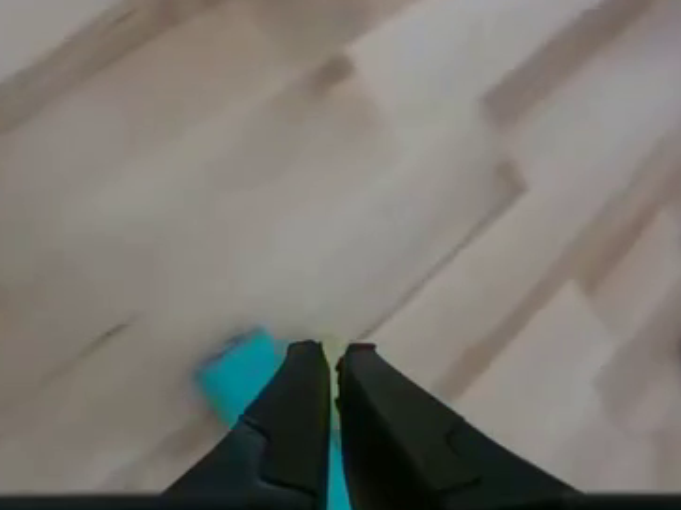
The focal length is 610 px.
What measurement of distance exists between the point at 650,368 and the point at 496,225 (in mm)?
111

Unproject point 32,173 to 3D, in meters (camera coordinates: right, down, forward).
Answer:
(-0.087, -0.023, 0.164)

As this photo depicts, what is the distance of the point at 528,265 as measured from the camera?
10.17 inches

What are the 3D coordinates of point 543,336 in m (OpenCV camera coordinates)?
(0.083, 0.034, 0.260)

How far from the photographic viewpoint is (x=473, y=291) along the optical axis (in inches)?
9.57

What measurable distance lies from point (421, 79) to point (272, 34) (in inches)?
2.44

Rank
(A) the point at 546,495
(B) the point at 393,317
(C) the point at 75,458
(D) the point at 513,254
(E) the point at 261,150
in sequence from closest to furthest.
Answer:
(A) the point at 546,495 < (C) the point at 75,458 < (E) the point at 261,150 < (B) the point at 393,317 < (D) the point at 513,254

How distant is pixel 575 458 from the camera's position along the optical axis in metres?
0.265

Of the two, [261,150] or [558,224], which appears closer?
[261,150]

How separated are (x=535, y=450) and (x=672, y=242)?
0.420ft

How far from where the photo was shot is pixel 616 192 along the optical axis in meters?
0.289

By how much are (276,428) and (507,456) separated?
0.026 meters

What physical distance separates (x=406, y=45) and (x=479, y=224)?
2.92 inches

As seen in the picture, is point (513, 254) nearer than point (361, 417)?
No

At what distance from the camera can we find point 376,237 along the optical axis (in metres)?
0.222

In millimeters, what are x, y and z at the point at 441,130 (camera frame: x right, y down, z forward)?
(38, -48, 240)

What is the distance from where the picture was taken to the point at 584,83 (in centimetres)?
28.2

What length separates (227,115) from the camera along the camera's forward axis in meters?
0.195

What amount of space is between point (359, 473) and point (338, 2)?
0.180 m

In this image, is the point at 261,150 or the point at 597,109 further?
the point at 597,109

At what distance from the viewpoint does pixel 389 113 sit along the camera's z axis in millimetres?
228

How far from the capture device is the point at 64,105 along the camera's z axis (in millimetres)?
170

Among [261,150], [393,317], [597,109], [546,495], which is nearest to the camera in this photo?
[546,495]
